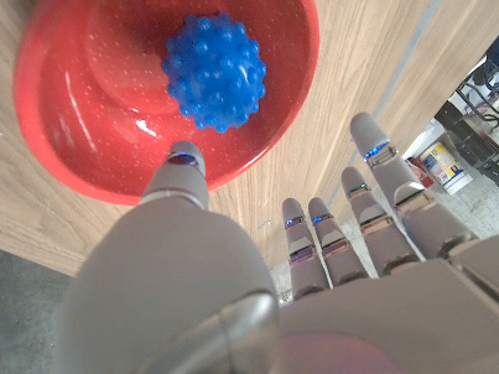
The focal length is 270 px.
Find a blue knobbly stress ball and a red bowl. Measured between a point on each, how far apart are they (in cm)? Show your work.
Blue knobbly stress ball: at (213, 71), depth ≈ 13.7 cm
Red bowl: at (72, 146), depth ≈ 15.0 cm
Offset in the image plane ≈ 8.7 cm
Depth offset = 15.0 − 13.7 = 1.3 cm
Distance = √(offset in the image plane² + depth offset²) = √(8.7² + 1.3²) = 8.8 cm
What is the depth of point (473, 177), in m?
1.29
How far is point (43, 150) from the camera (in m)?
0.13
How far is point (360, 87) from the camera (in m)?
0.35
